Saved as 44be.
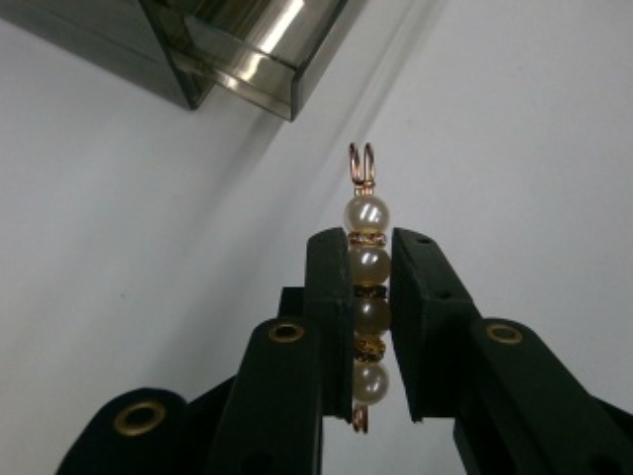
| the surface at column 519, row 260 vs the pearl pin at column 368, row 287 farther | The surface at column 519, row 260 |
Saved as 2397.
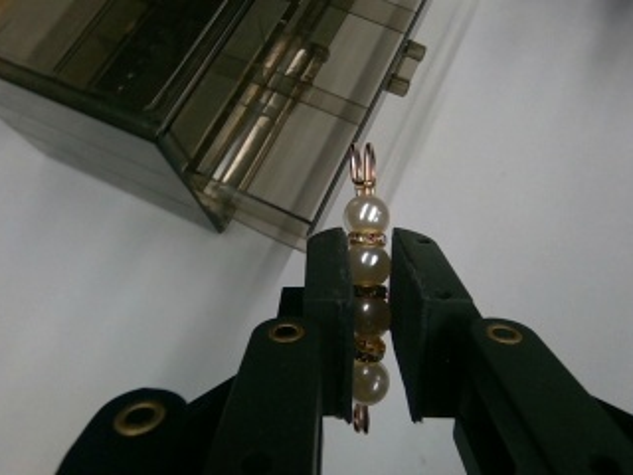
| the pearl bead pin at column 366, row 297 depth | 3.8 in |
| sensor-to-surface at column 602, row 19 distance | 12.0 in |
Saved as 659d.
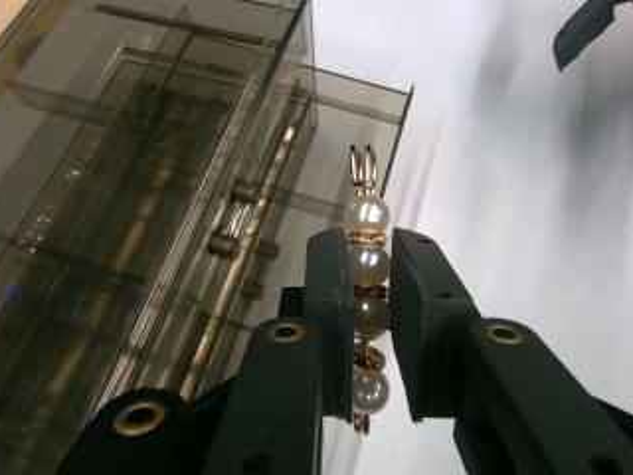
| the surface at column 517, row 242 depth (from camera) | 10.6 in |
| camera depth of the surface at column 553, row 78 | 12.4 in |
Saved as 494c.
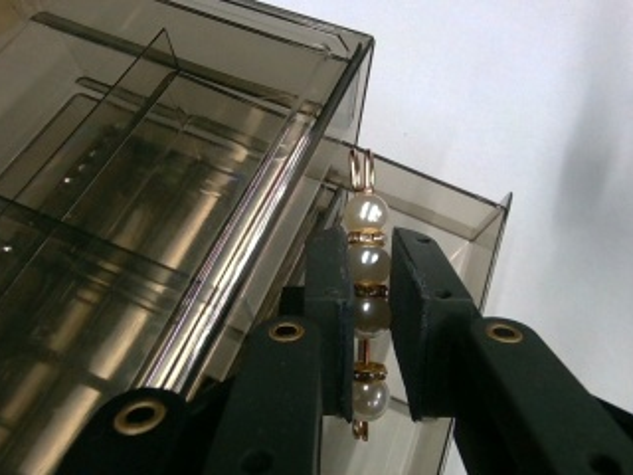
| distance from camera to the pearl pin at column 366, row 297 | 3.8 in |
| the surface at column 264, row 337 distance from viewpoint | 2.8 in |
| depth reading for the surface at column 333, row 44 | 4.8 in |
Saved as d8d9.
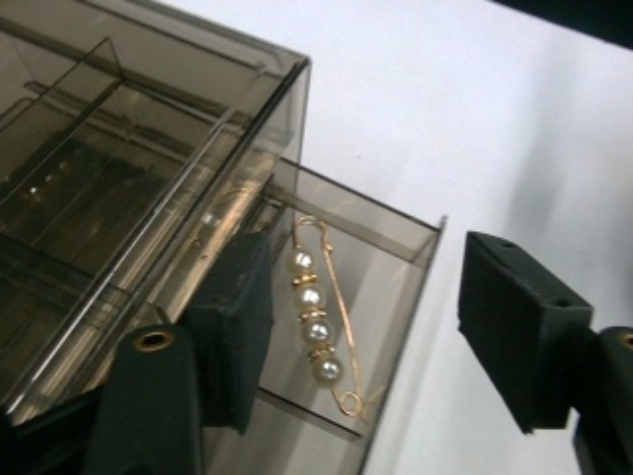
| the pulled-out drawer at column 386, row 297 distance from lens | 8.2 in |
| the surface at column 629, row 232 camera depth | 9.5 in |
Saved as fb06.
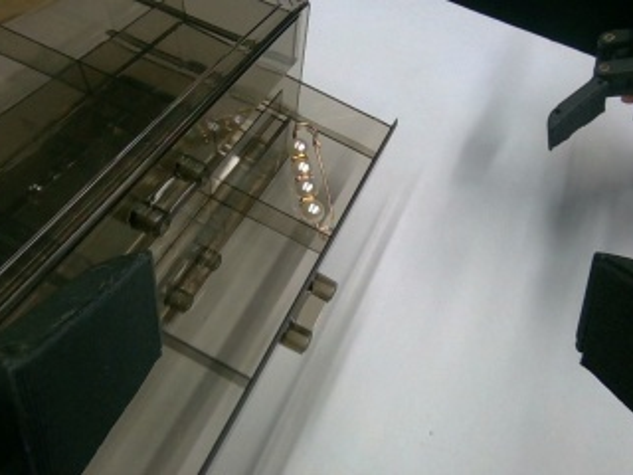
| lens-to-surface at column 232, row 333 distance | 8.9 in |
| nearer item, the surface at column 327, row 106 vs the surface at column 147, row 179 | The surface at column 147, row 179 |
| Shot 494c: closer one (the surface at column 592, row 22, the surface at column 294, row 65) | The surface at column 294, row 65 |
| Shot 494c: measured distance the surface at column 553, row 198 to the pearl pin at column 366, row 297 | 7.0 in |
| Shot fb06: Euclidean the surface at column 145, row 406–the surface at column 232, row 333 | 2.0 in |
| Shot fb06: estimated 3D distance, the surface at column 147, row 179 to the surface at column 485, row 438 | 7.8 in |
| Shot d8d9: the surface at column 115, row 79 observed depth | 6.3 in |
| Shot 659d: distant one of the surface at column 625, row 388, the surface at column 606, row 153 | The surface at column 606, row 153 |
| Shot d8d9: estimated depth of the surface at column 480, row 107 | 10.9 in |
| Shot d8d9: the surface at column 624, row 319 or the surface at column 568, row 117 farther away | The surface at column 568, row 117 |
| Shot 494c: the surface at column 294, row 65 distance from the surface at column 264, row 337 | 3.6 in |
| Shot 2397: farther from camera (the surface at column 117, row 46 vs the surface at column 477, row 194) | The surface at column 477, row 194 |
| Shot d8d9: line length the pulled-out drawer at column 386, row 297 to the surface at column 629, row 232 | 6.1 in |
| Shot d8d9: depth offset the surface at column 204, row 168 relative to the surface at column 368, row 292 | -4.1 in |
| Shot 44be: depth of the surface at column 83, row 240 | 8.2 in |
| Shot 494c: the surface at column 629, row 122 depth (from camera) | 9.8 in |
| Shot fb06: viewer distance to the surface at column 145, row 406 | 8.0 in |
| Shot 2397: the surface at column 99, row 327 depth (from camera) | 9.7 in |
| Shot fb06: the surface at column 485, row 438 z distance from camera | 8.4 in |
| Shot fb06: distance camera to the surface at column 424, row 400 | 8.6 in |
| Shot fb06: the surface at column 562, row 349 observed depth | 9.6 in |
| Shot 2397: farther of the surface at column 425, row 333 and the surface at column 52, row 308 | The surface at column 52, row 308 |
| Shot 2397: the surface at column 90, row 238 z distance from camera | 10.4 in |
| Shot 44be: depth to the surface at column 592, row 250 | 8.3 in |
